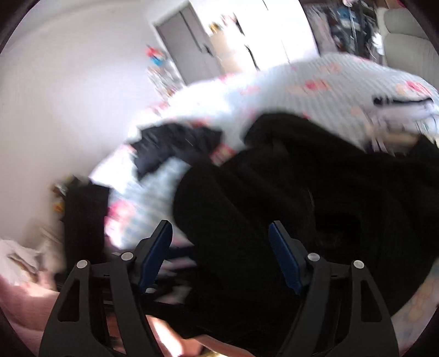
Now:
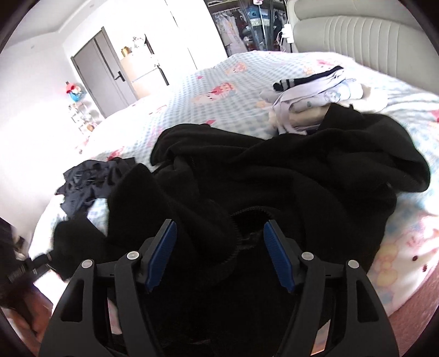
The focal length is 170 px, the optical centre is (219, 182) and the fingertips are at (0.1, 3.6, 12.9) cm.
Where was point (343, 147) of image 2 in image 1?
[424, 179]
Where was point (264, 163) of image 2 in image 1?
[357, 173]
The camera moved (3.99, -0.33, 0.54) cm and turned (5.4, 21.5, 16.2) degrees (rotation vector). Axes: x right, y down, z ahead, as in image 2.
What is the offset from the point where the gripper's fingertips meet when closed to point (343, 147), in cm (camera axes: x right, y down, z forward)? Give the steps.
In image 1: (424, 179)
Lens distortion: too large to triangulate
Depth by eye ~ 15.4 cm
Right of the camera ~ 14.3 cm
Down from the camera ~ -4.1 cm
Offset = (right, down, depth) - fingertips = (14.3, -4.1, 15.4) - (0.1, 3.6, 12.9) = (14.2, -7.7, 2.5) cm
Between the fingers? no
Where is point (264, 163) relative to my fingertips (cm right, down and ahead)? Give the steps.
In image 1: (357, 173)
Lens distortion: too large to triangulate
Depth by eye ~ 18.7 cm
Right of the camera ~ 5.2 cm
Down from the camera ~ -2.2 cm
Offset = (right, down, depth) - fingertips = (5.2, -2.2, 18.7) - (0.1, 3.6, 12.9) = (5.1, -5.8, 5.8) cm
Between the fingers? no
